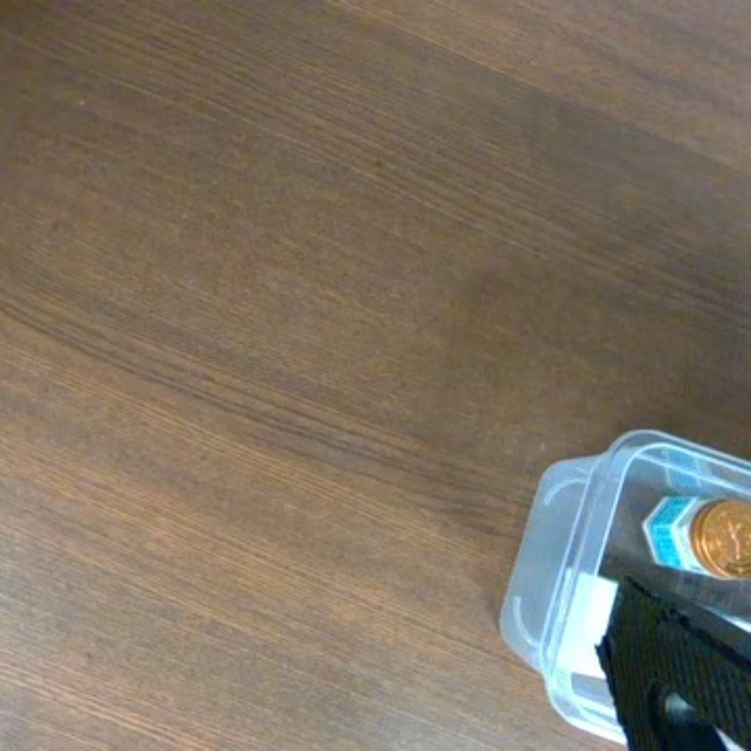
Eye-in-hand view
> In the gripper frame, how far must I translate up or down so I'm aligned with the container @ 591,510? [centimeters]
11.4 centimetres down
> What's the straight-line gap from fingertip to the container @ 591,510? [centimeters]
About 24.8 centimetres
